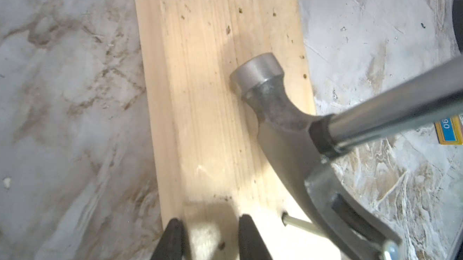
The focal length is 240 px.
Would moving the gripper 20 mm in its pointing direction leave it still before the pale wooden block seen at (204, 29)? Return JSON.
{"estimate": true}
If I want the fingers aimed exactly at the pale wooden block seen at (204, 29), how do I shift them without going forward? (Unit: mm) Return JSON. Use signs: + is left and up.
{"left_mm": 2, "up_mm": 65}
